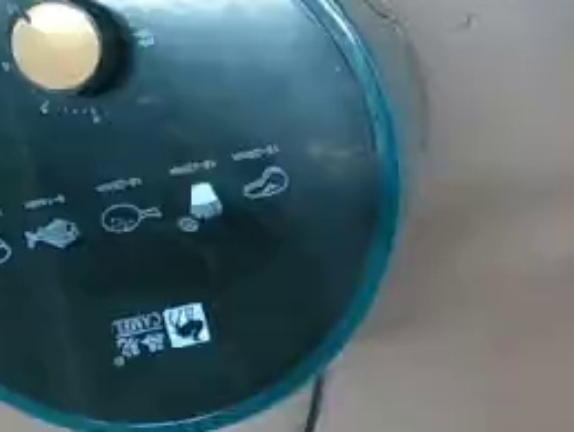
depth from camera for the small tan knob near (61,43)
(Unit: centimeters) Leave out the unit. 31.2
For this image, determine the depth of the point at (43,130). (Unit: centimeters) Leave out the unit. 33.9
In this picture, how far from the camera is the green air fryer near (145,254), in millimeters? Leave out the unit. 342
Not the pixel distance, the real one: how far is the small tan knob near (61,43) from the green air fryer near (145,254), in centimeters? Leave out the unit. 8.4
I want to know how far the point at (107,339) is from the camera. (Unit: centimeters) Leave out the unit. 35.2
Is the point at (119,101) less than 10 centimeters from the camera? No
